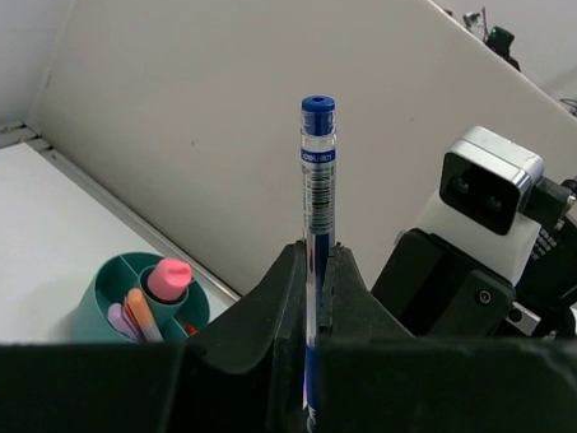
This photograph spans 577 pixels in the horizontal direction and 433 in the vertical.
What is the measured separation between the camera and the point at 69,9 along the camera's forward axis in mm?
820

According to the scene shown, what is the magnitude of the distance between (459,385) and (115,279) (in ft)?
2.16

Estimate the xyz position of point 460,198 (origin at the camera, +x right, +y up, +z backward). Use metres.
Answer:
(0.086, 0.009, -0.244)

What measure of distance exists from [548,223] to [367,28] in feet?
1.72

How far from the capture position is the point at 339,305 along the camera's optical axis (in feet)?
0.32

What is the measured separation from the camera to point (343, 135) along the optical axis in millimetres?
754

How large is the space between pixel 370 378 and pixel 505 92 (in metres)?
0.70

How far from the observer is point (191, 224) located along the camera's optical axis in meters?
0.92

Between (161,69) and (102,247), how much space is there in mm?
295

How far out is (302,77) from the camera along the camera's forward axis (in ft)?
2.43

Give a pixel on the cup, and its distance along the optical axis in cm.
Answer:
[99, 299], 60.9 cm

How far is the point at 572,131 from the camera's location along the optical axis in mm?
631

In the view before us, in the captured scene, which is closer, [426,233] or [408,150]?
[426,233]

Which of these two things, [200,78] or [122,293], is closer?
[122,293]

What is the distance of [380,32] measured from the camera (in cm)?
67.3

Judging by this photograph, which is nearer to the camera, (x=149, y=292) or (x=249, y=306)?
(x=249, y=306)

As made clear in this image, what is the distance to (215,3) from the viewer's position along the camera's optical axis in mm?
742

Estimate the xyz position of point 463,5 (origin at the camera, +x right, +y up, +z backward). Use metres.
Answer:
(0.645, 0.781, -1.758)
